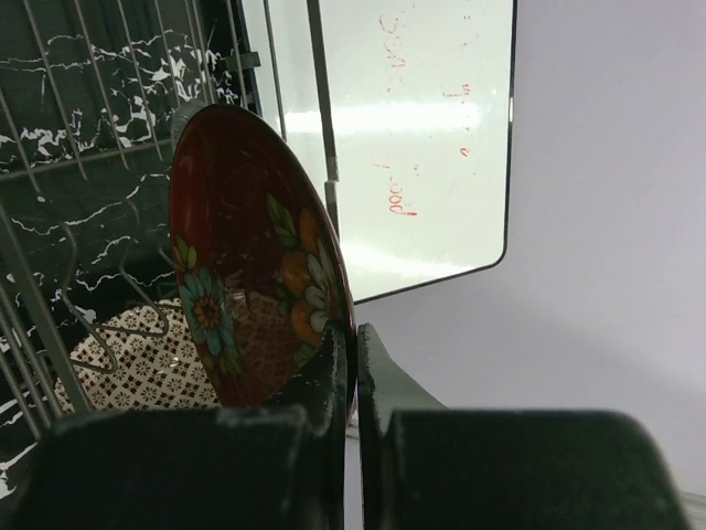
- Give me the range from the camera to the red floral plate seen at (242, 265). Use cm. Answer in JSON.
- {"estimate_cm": 19.7}
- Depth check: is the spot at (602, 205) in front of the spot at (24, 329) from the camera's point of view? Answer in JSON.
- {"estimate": false}
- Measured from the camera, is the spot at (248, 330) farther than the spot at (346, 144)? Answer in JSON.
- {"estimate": false}
